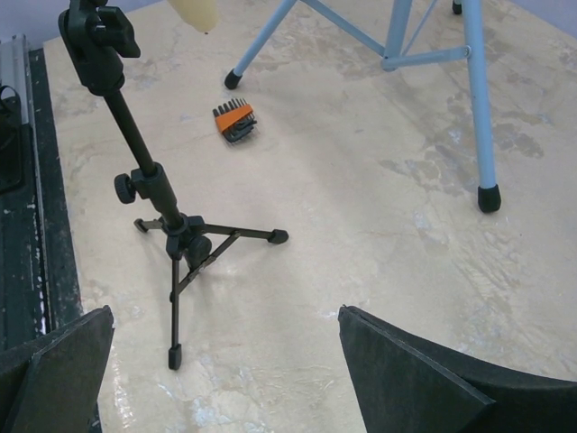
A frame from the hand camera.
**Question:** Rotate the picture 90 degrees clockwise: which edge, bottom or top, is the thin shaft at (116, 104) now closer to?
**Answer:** Top.

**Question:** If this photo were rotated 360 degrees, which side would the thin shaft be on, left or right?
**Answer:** Left.

